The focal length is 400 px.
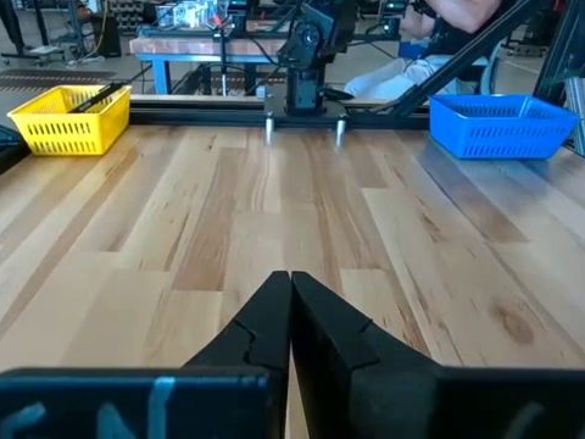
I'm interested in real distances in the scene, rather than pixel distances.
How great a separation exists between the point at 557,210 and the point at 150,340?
0.409 m

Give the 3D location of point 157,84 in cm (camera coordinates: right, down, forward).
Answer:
(-54.2, -54.0, 154.4)

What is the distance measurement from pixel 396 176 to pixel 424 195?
0.050 meters

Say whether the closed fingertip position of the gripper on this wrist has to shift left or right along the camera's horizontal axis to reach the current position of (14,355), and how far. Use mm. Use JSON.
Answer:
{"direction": "left", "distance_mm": 169}

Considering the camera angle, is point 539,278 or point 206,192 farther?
point 206,192

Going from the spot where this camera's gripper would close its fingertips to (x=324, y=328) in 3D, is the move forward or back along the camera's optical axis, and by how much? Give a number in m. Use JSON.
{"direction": "back", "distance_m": 0.038}

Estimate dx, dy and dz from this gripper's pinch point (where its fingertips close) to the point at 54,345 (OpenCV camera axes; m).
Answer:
(-0.148, 0.058, 0.121)

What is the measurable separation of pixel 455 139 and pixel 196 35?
1.345m

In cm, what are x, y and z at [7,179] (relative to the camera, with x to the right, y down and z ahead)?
(-32.1, -4.5, 41.7)

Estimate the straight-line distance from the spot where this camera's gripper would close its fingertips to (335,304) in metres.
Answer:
0.028

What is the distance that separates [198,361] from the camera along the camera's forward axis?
0.060 m

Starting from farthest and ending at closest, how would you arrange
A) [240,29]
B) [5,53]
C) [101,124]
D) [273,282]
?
[5,53] → [240,29] → [101,124] → [273,282]

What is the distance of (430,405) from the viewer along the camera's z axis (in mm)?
40

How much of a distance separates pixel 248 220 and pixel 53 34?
5.809m

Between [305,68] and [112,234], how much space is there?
37.4 cm

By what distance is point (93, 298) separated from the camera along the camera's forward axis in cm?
26.8

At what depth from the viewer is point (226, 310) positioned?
10.58 inches

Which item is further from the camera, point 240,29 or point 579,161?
point 240,29

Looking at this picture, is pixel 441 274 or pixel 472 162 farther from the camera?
pixel 472 162

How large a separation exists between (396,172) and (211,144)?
247mm

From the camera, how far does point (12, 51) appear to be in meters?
4.469

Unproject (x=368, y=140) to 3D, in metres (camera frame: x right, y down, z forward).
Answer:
(0.107, -0.112, 0.575)

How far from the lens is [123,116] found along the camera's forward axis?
550mm

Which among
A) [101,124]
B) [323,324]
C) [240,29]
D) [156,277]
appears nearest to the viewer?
[323,324]

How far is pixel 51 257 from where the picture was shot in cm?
30.5

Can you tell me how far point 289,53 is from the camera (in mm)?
568

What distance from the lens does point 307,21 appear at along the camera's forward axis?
0.540 m
